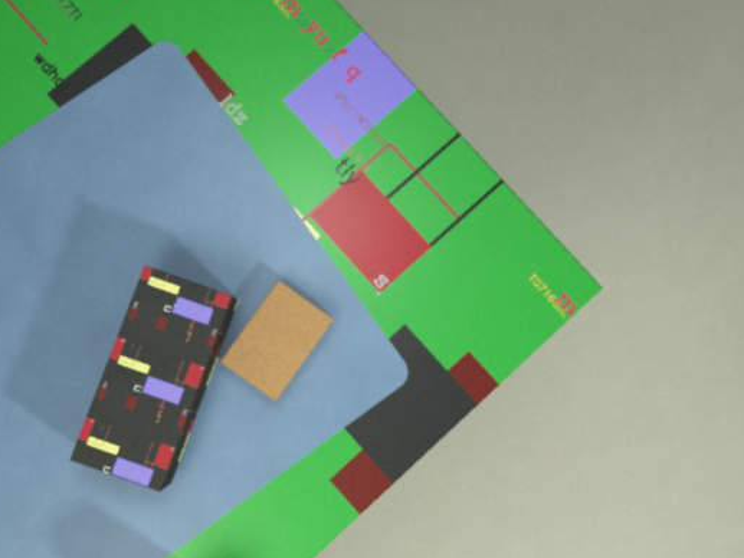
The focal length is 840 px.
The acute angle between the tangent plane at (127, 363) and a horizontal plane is 0 deg.
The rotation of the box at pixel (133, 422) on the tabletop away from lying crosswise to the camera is 71 deg.
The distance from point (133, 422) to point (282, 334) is 6 inches.
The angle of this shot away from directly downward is 6 deg.
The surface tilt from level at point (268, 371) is 0 deg.
